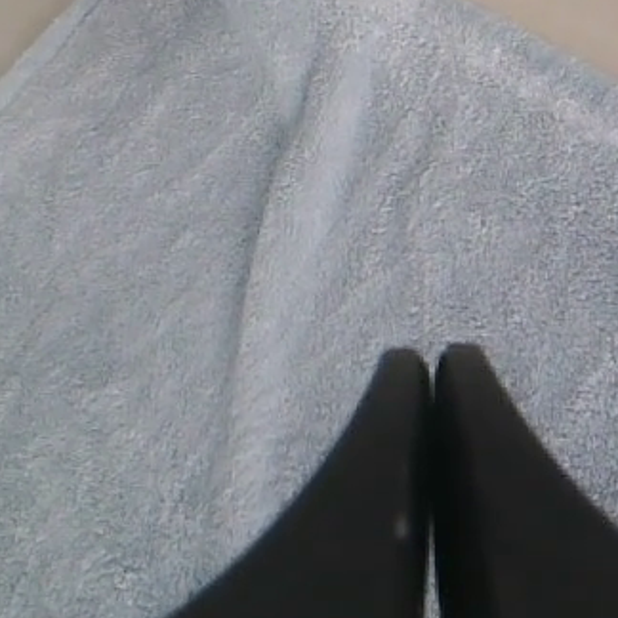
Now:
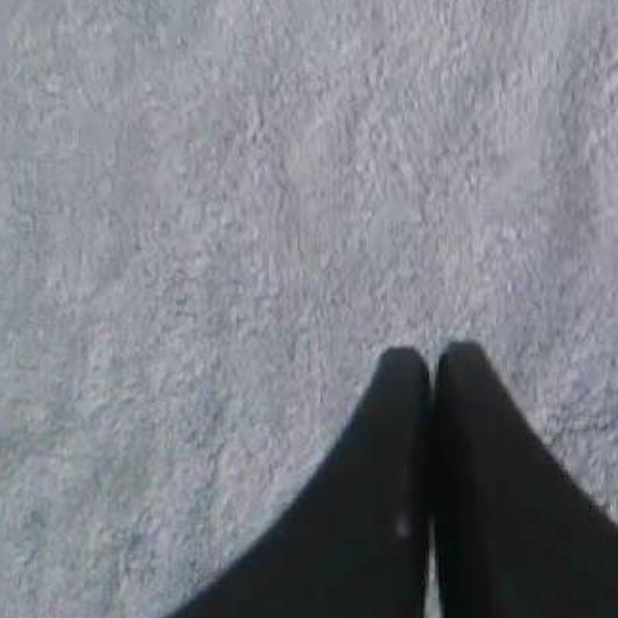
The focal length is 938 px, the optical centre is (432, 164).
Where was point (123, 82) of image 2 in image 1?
hidden
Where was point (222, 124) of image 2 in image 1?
hidden
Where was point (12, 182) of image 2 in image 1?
hidden
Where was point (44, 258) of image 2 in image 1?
hidden
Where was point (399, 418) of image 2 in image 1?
on the gripper
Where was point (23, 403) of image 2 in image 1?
out of view
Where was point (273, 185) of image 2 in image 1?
hidden
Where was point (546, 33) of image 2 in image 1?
out of view
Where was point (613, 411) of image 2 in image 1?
out of view
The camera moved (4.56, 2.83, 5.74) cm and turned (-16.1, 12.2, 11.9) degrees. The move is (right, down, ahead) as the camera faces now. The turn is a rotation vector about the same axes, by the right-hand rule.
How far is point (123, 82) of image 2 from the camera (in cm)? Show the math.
In image 1: hidden, so can't triangulate
Estimated depth ≈ 26.3 cm
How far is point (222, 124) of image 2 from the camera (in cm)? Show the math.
In image 1: hidden, so can't triangulate
Estimated depth ≈ 25.1 cm
